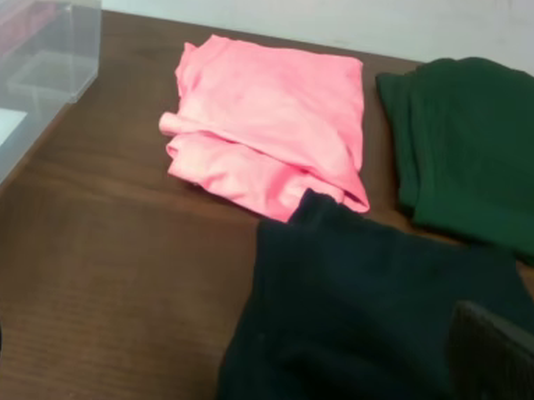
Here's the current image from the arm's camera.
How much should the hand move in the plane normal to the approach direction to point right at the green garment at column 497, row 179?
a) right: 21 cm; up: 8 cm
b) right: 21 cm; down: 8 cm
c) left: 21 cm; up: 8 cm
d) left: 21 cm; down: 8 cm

b

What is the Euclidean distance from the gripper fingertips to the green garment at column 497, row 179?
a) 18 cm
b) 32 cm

b

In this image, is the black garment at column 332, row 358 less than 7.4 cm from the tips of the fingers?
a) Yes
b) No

b

